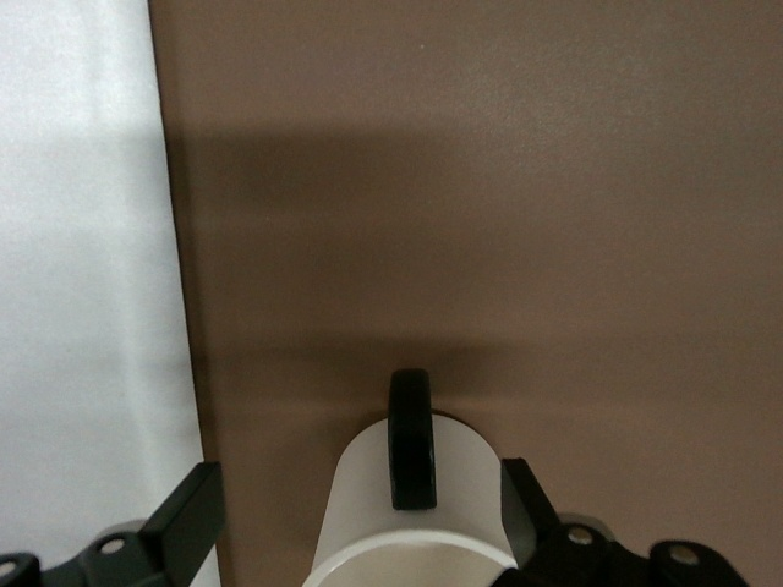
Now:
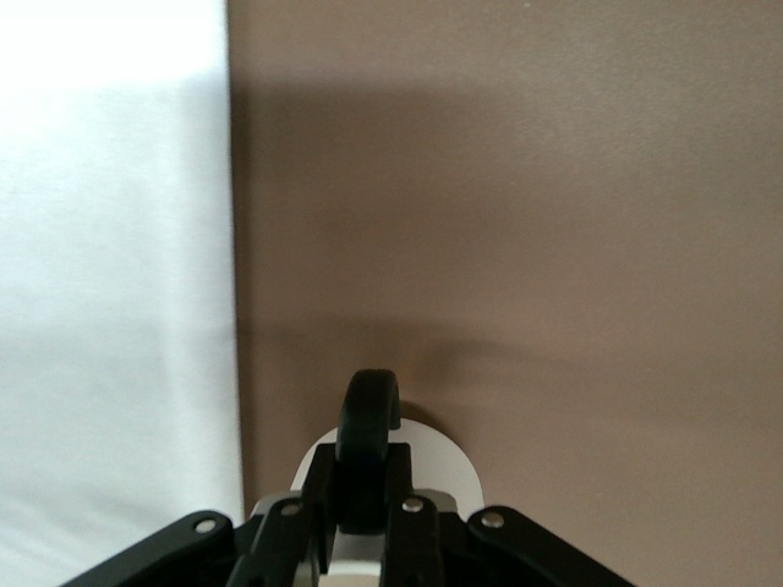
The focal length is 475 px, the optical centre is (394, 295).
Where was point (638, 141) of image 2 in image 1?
[535, 156]
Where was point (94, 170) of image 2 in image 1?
[46, 221]
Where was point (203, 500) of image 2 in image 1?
hidden
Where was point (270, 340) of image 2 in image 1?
[225, 367]
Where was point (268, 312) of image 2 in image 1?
[220, 340]
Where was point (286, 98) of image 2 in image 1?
[218, 143]
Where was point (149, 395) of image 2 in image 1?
[114, 431]
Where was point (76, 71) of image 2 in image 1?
[22, 132]
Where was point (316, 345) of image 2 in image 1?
[268, 367]
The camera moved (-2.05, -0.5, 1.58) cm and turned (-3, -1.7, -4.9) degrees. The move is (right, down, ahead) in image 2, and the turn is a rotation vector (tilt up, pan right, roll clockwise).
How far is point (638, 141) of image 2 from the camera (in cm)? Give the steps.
Same point in image 1: (535, 156)
Lens distortion: small
Without the rotation = (535, 156) rotated by (3, 1.7, 4.9) degrees = (566, 141)
Parallax in x = 566 - 638 = -72 px
Pixels from centre = 566 - 394 = 172 px
Depth = (focal length * move right - pixels from centre * move ahead) / parallax = (475 * (-2.05) - 172 * 1.58) / (-72) = (-973.75 - 271.76) / (-72) = -1245.51 / (-72) = 17.3 cm
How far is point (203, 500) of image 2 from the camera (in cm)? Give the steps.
Same point in image 1: hidden, so can't triangulate
Depth ~ 25.3 cm
